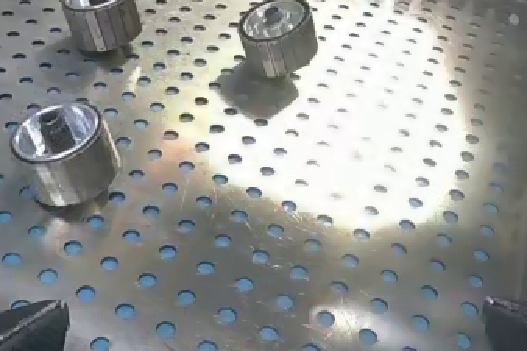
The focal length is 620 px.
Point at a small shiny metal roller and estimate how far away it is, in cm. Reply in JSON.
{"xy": [64, 144], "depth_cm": 24.3}
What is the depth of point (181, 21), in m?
0.338
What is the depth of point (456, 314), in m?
0.218
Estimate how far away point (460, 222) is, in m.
0.251
